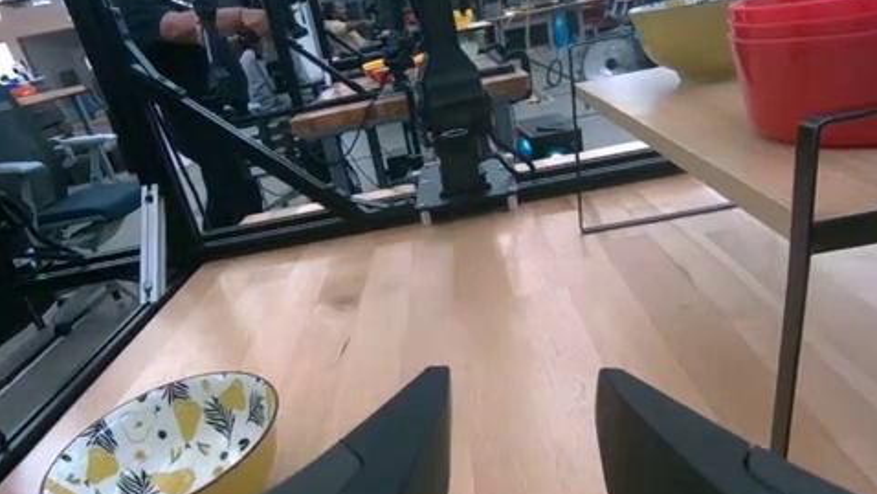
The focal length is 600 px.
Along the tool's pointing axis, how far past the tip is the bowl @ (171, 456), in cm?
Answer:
I'd say 21.4cm.
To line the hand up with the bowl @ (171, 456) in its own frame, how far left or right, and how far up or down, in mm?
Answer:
Move the gripper 193mm left and 155mm down.
